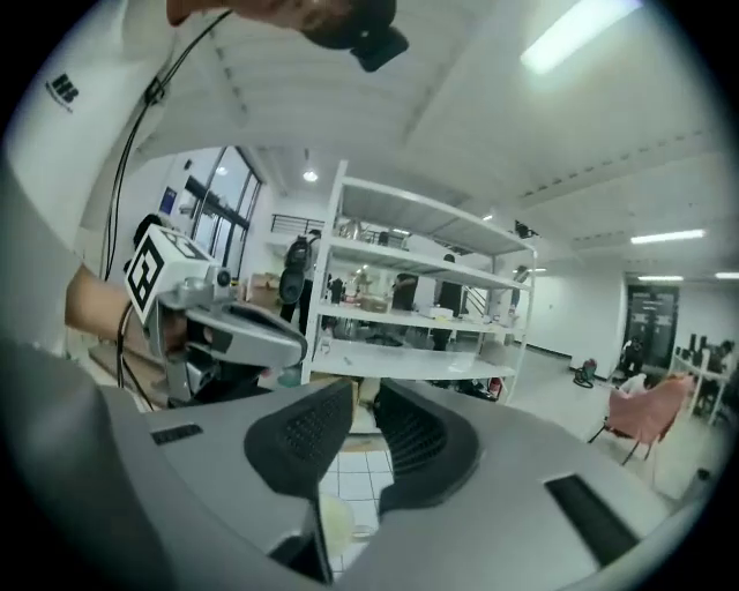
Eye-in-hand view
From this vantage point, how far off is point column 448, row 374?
123.9 centimetres

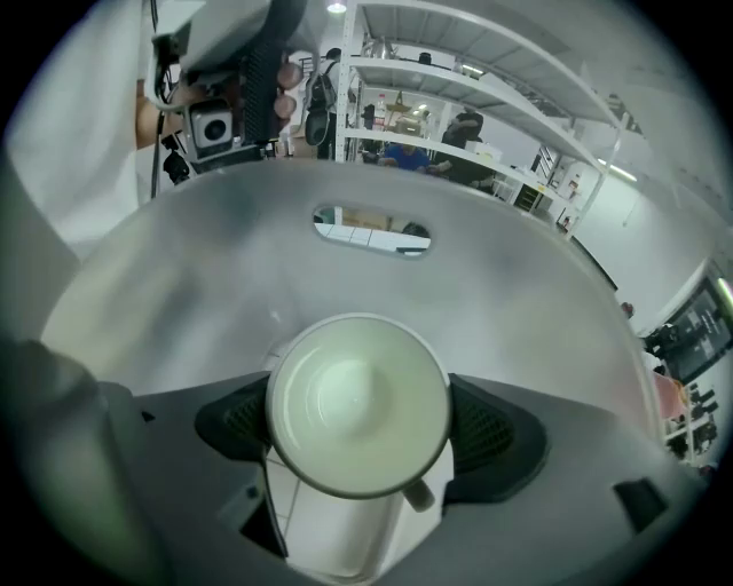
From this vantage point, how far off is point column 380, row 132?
80.2 centimetres

